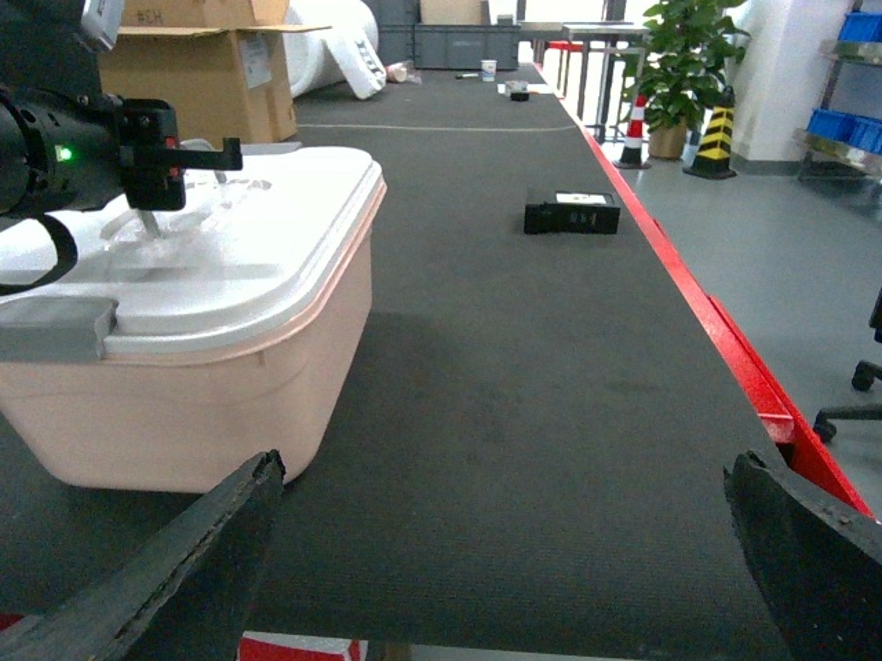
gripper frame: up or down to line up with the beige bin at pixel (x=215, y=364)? down
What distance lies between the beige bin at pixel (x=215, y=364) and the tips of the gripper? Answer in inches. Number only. 9
